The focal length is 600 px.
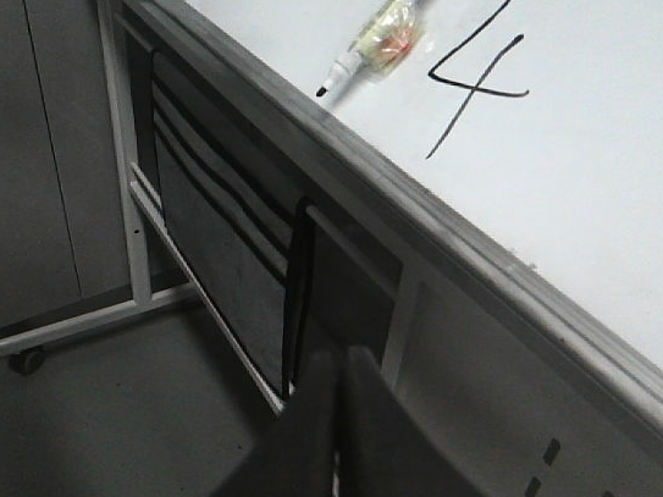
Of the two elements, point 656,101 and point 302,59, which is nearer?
point 656,101

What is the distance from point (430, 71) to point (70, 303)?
109.2 cm

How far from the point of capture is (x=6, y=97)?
37.47 inches

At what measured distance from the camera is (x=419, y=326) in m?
0.440

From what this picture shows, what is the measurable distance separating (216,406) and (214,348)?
0.150m

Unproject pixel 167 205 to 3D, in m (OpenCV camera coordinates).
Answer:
(-0.256, -0.067, 0.944)

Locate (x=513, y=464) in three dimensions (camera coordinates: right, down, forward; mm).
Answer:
(122, 145, 404)

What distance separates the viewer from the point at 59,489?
1082 millimetres

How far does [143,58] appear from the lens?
862mm

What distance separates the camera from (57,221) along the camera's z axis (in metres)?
1.136

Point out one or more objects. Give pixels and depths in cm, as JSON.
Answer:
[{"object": "wheeled stand leg", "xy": [71, 326], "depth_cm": 127.5}]

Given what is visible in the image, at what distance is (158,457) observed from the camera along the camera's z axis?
1.141 m

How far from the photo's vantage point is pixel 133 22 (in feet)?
2.785

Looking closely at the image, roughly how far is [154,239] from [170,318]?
9.11 inches

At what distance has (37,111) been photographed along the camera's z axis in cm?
99.0

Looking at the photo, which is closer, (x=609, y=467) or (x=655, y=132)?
(x=655, y=132)

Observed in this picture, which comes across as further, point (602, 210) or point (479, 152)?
point (479, 152)

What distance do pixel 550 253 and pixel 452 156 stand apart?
87 millimetres
